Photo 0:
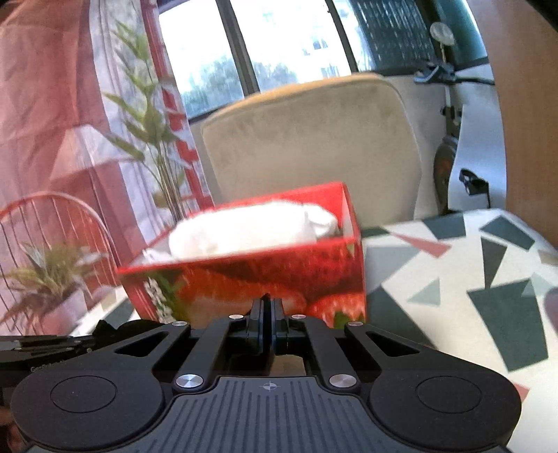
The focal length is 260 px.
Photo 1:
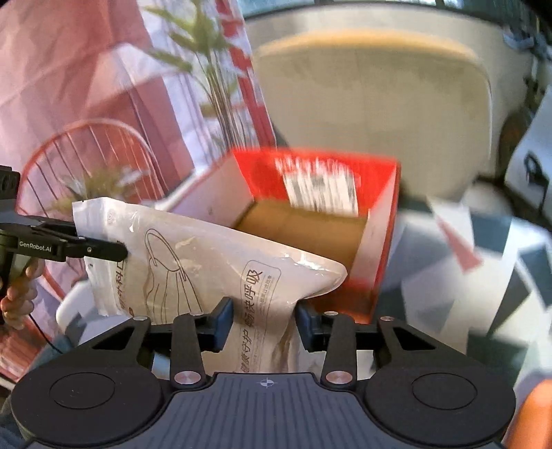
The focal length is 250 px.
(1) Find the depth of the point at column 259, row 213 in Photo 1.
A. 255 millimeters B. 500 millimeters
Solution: B
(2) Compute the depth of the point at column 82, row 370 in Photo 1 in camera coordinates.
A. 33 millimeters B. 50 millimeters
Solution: B
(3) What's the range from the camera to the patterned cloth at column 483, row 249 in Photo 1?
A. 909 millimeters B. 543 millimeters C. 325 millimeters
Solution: C
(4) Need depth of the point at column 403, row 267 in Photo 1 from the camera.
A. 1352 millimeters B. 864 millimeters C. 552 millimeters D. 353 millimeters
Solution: D
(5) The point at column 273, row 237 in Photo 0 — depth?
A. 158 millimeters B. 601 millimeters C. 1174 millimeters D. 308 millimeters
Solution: D
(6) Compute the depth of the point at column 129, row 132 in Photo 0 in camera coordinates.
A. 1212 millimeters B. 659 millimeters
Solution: B
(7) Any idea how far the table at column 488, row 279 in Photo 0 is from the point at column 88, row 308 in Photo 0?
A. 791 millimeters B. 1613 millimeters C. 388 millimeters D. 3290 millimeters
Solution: A
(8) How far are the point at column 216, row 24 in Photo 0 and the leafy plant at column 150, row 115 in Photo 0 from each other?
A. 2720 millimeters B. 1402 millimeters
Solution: B
